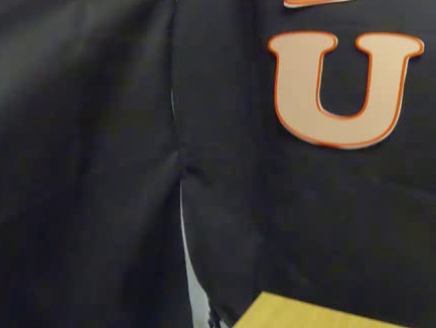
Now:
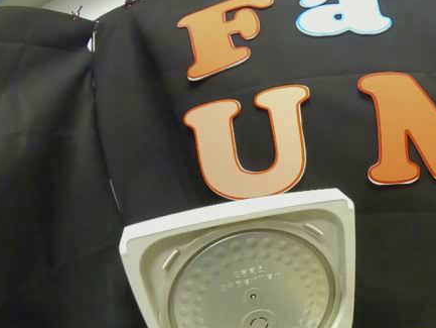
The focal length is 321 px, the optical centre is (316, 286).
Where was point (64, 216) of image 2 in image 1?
[108, 126]
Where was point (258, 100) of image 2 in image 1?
[360, 41]
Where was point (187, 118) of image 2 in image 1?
[273, 43]
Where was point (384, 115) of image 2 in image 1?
out of view
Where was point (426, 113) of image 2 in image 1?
out of view
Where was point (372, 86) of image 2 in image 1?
out of view
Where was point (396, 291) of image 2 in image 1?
out of view
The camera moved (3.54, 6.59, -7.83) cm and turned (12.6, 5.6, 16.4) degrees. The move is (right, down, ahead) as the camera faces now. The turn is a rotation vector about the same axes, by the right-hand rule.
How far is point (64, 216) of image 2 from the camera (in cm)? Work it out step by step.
Match in image 1: (108, 126)
Lens distortion: too large to triangulate
Estimated depth: about 61.3 cm
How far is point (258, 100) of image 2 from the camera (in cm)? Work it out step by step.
Match in image 1: (360, 41)
Lens distortion: too large to triangulate
Estimated depth: about 62.9 cm
